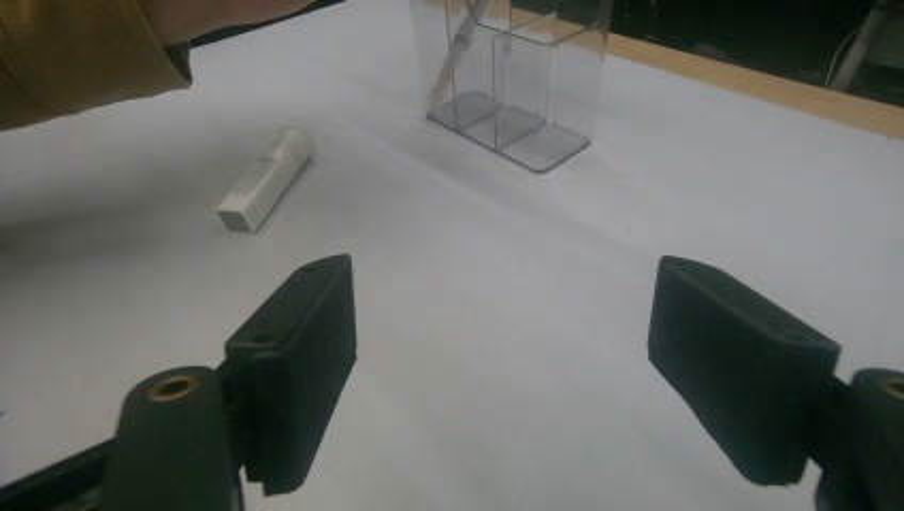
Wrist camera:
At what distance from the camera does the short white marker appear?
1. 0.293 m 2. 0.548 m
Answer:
1. 0.293 m
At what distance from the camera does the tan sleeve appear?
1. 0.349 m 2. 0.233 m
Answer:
2. 0.233 m
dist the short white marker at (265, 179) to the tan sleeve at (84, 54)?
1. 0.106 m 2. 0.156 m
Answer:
1. 0.106 m
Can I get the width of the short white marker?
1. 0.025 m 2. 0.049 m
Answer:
1. 0.025 m
